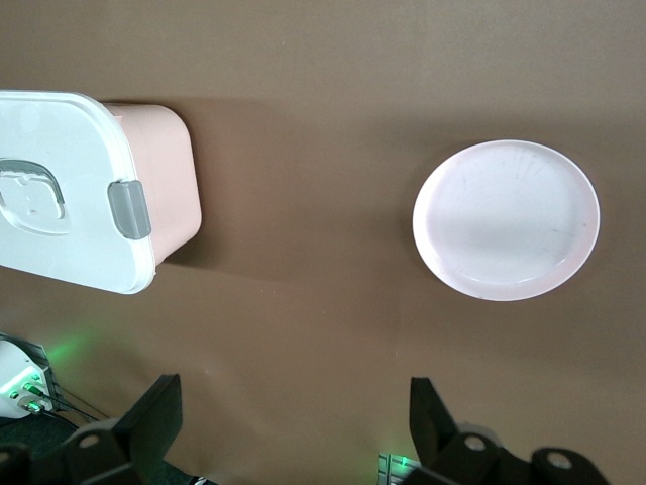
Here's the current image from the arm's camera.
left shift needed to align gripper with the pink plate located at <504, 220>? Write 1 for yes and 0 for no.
0

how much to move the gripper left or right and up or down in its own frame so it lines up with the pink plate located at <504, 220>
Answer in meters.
0.211 meters right, 0.054 meters up

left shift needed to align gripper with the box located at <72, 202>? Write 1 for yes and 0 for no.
1

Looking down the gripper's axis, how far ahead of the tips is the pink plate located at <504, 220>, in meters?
0.273 meters

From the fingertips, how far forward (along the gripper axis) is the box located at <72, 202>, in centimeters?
29.9 centimeters

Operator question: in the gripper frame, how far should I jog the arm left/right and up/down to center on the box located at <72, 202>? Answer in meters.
0.281 meters left, 0.074 meters up

